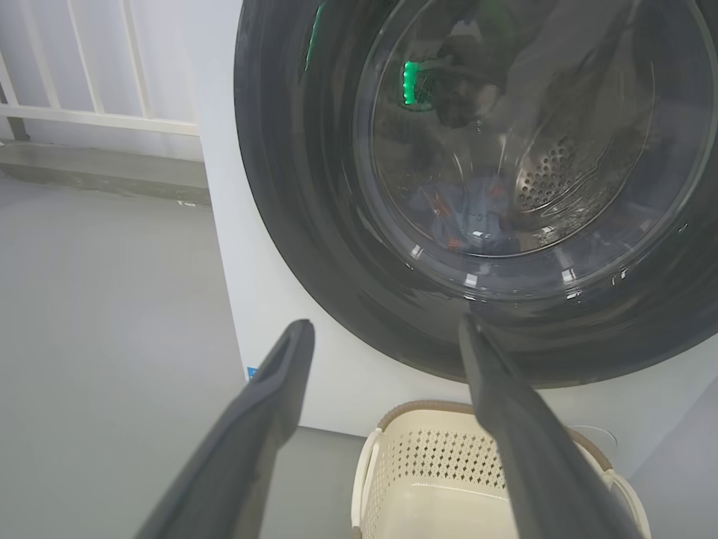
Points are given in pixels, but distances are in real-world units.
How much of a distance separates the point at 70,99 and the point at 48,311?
769 millimetres

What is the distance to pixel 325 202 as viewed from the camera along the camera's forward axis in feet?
1.127

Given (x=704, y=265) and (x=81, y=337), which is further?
(x=81, y=337)

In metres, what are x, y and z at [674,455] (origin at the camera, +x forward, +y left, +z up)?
(0.523, -0.506, -0.301)

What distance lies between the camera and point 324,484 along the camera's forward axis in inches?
20.08

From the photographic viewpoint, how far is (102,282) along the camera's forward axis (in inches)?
35.02

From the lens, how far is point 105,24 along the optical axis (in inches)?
40.51

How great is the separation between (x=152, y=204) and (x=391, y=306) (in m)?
1.084

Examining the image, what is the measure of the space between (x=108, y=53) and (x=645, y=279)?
1404 mm

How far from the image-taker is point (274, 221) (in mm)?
347

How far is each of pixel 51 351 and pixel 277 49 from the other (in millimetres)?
750

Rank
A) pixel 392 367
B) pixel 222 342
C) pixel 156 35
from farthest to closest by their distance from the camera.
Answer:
pixel 156 35
pixel 222 342
pixel 392 367

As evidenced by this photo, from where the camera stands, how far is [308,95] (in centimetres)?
29.2

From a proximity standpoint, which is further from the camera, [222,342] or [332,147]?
[222,342]

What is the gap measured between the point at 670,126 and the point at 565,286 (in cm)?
16.2

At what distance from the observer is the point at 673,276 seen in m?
0.280

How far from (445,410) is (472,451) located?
0.081 meters

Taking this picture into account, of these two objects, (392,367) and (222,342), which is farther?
(222,342)

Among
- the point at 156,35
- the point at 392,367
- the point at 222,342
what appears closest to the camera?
the point at 392,367

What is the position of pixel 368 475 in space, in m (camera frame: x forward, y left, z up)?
(0.398, -0.011, -0.226)

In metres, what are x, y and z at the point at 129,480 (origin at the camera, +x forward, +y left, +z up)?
(0.517, 0.313, -0.287)

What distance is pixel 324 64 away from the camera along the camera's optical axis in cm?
28.6

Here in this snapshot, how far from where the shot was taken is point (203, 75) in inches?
12.84
